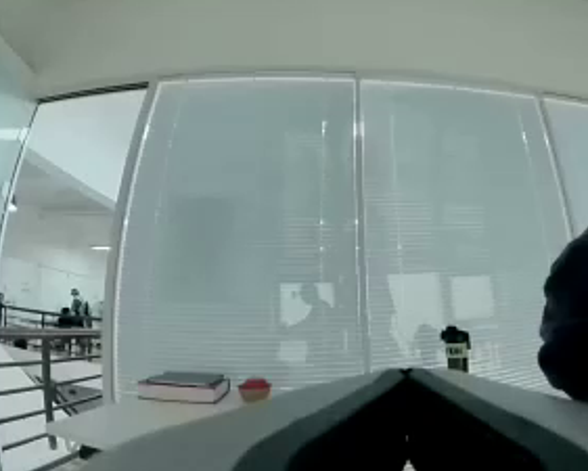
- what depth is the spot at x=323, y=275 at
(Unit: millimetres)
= 1310
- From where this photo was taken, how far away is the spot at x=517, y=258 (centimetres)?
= 118.6
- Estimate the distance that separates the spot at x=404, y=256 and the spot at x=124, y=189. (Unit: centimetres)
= 134.3
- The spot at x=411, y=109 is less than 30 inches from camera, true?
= no
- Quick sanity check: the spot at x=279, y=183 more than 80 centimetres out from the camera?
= yes
